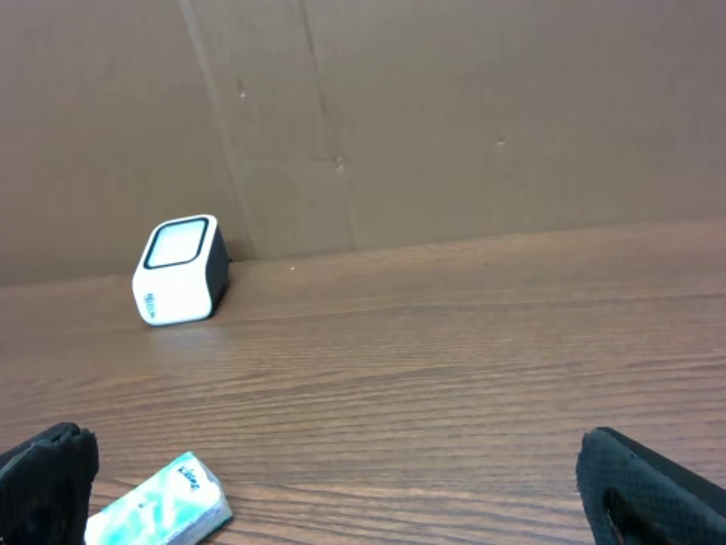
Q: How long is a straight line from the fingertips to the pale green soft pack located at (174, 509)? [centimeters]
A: 24.7 cm away.
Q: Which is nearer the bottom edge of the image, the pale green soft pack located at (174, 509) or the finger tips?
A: The pale green soft pack located at (174, 509) is closer to the bottom edge than the finger tips.
